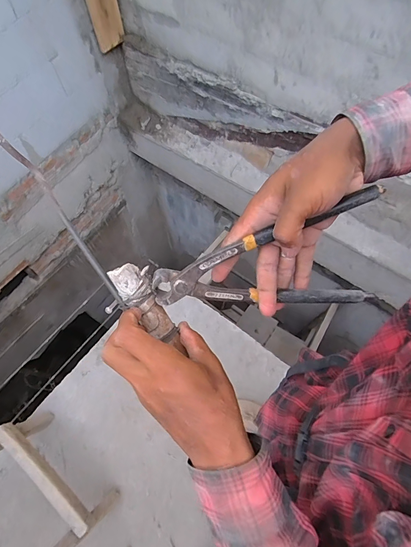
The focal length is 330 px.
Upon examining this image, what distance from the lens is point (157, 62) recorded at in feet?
6.598

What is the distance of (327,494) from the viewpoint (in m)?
0.330

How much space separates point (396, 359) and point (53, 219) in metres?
2.416

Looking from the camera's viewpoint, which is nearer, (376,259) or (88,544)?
(88,544)

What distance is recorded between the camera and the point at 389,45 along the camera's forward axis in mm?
1211

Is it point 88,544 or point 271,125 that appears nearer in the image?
point 88,544

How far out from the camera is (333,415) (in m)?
0.380

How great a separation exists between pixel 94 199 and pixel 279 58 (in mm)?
1744

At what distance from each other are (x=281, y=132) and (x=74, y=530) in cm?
193.9

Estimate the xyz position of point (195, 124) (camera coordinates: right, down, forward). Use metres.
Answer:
(-0.071, -1.023, 2.243)

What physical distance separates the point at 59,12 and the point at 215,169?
1.164 meters

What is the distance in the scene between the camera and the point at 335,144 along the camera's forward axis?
0.262 meters

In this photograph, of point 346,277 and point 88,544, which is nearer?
point 88,544

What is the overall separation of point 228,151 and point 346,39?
104.0 centimetres

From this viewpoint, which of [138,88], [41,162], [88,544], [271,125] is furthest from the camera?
[138,88]

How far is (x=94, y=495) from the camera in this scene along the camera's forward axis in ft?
4.252

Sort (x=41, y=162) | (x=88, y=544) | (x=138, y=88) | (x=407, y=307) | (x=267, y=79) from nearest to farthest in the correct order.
(x=407, y=307) → (x=88, y=544) → (x=267, y=79) → (x=41, y=162) → (x=138, y=88)

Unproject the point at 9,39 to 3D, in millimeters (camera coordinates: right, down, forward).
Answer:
(-938, -1126, 1573)

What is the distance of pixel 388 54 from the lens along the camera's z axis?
1235 mm

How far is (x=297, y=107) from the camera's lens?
1647 millimetres

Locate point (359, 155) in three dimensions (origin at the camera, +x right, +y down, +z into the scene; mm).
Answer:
(128, -99, 273)

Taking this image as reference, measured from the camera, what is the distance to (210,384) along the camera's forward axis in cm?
26.3

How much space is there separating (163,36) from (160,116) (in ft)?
1.826
